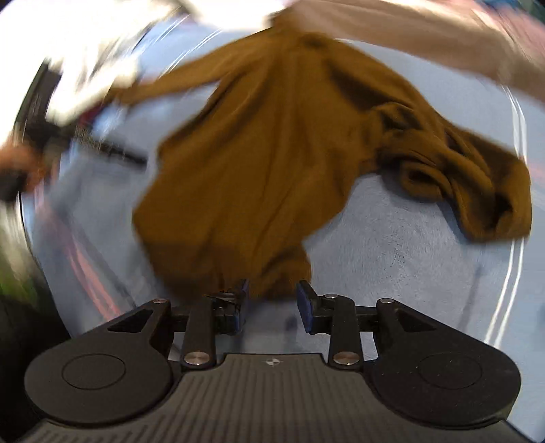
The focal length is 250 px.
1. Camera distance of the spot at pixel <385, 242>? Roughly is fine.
Depth: 19 cm.
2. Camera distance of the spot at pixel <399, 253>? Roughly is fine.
Depth: 18 cm.
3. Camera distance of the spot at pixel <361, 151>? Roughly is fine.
Depth: 21 cm.
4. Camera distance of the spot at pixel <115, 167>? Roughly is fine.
Depth: 31 cm.
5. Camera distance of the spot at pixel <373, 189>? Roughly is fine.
Depth: 21 cm.
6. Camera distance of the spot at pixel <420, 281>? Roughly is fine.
Depth: 17 cm.
